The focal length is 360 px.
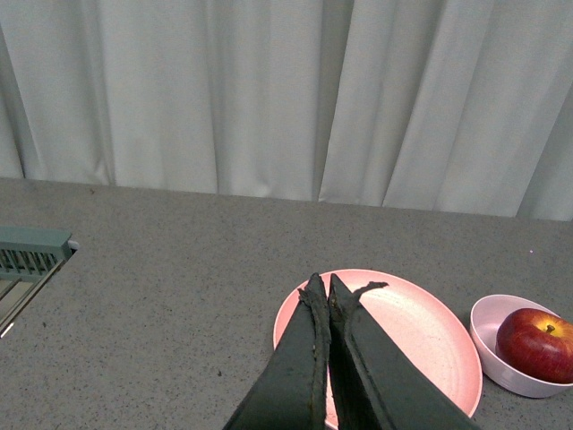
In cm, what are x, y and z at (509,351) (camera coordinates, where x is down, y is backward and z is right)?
(14.1, -38.1, 24.1)

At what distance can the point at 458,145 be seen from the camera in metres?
0.633

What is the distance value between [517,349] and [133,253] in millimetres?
516

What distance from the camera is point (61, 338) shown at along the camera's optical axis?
41.2 centimetres

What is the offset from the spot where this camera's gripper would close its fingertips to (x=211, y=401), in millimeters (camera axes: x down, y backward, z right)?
(163, -254, -85)

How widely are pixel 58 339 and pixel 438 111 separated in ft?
2.062

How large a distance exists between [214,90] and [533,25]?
1.641ft

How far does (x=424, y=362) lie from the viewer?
15.87 inches

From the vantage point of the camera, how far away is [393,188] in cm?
67.8

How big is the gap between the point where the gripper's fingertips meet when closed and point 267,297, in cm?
39.2

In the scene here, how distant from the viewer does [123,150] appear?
681 mm

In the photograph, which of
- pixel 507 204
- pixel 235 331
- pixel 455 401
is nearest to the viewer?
pixel 455 401

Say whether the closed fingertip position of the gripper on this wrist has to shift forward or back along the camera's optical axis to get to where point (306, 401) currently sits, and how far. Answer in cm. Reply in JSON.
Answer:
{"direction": "back", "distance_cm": 4.3}

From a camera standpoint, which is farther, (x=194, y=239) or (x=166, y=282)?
(x=194, y=239)

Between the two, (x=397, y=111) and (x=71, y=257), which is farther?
(x=397, y=111)

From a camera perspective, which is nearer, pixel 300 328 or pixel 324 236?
pixel 300 328

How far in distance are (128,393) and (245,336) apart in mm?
135

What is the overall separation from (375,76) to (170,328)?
0.476 metres

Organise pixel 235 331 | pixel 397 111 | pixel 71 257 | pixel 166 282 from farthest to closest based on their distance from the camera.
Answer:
pixel 397 111
pixel 71 257
pixel 166 282
pixel 235 331

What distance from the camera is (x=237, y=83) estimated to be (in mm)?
598

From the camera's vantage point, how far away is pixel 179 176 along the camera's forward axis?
0.701m

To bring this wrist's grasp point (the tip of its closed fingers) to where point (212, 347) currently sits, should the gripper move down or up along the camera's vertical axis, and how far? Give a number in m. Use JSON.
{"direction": "down", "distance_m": 0.128}

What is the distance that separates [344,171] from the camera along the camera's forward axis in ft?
2.175

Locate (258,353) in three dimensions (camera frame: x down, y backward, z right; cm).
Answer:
(15.2, -40.7, -3.2)

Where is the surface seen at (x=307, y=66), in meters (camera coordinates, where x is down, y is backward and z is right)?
(-0.245, -0.568, 0.034)

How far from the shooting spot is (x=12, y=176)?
724 mm

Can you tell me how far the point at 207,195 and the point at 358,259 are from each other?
32.6 cm
